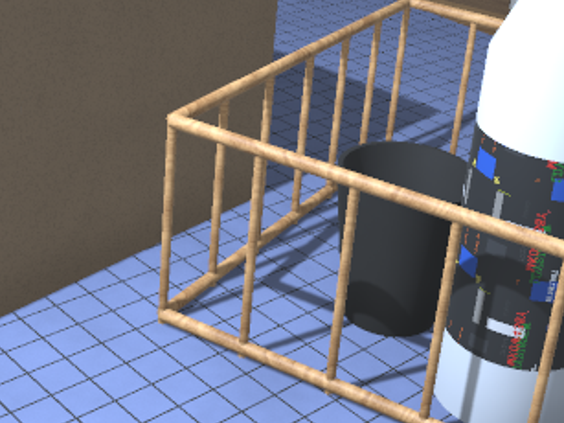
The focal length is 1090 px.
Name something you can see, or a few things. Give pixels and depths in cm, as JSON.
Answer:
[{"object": "bottle", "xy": [555, 140], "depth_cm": 46.9}, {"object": "cup", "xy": [397, 236], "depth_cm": 57.2}]

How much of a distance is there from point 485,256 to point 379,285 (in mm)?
96

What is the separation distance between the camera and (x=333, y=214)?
0.734m

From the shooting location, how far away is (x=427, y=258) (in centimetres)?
58.1

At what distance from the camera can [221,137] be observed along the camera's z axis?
1.752 feet

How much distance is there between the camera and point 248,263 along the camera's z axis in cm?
55.6

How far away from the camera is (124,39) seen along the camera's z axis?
1.940 feet

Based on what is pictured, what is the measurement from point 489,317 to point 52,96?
0.813 ft

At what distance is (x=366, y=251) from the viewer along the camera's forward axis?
58.6 cm

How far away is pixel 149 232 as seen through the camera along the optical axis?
0.670 m

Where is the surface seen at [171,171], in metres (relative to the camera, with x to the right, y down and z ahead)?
(-0.056, -0.020, 0.561)

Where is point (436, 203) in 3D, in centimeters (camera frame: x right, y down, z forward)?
(6.9, -0.4, 48.7)

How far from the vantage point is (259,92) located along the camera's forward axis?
706 mm
